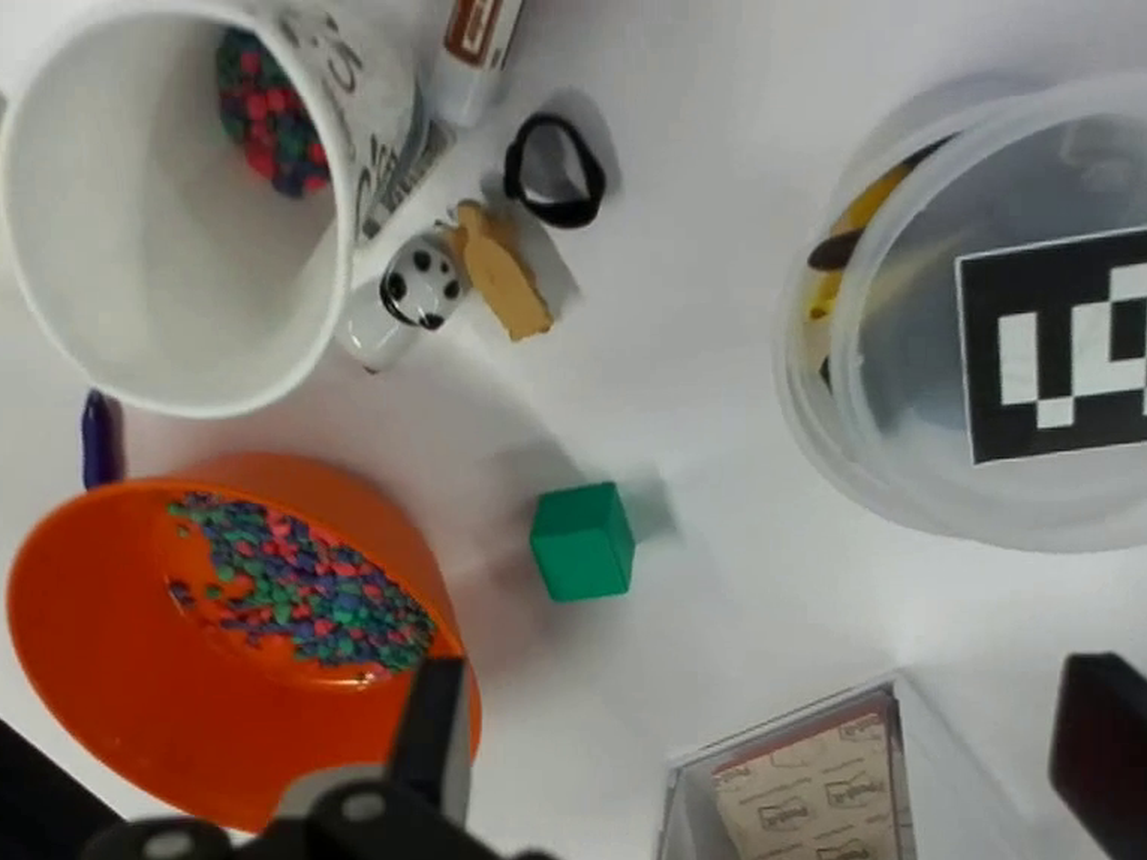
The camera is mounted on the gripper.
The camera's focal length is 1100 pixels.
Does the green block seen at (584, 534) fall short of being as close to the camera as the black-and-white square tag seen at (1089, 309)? yes
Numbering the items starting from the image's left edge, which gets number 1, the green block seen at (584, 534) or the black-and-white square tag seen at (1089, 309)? the green block
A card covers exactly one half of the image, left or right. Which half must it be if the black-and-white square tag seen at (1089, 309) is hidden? right
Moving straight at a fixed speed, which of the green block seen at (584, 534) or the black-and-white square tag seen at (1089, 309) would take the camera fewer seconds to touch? the black-and-white square tag
